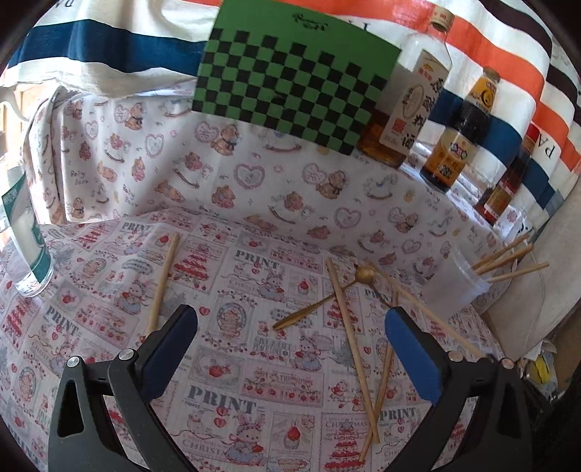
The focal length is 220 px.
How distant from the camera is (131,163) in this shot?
236 mm

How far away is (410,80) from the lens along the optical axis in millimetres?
174

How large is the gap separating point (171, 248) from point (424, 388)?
0.834 feet

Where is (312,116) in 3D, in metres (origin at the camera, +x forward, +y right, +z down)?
(0.189, 0.022, -0.121)

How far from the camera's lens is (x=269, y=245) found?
0.966 feet

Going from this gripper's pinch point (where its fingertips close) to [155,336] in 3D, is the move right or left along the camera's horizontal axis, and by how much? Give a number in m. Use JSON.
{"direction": "left", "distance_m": 0.056}

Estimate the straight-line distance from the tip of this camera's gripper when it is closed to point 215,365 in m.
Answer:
0.095

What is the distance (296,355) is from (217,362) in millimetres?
74

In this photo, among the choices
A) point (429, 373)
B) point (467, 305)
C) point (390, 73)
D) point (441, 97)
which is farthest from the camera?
point (467, 305)

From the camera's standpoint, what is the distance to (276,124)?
0.645 feet

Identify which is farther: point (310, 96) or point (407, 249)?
point (407, 249)

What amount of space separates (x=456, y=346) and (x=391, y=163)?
305 millimetres

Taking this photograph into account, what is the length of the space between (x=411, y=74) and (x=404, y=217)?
7.65 inches

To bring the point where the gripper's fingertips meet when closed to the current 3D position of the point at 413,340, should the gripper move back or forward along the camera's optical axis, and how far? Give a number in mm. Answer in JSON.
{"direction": "back", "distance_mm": 54}

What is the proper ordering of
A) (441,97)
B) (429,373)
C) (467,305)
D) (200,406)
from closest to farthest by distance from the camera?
(429,373)
(200,406)
(441,97)
(467,305)

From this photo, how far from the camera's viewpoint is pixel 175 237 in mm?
242

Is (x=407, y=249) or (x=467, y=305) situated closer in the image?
(x=407, y=249)

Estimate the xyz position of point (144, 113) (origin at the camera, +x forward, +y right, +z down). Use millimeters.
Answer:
(195, -177, -158)

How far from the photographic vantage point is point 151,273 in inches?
7.83

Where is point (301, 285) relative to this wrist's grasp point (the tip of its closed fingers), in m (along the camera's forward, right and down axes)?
(0.131, 0.015, 0.016)

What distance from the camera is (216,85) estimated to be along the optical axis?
0.167 m

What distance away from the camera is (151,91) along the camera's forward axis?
0.677ft

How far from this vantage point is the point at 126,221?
0.841ft

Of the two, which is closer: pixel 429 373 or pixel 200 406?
pixel 429 373

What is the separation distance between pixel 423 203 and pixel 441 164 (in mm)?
81

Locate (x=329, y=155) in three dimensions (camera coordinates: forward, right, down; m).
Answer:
(0.234, 0.045, -0.098)

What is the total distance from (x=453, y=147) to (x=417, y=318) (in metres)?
0.264
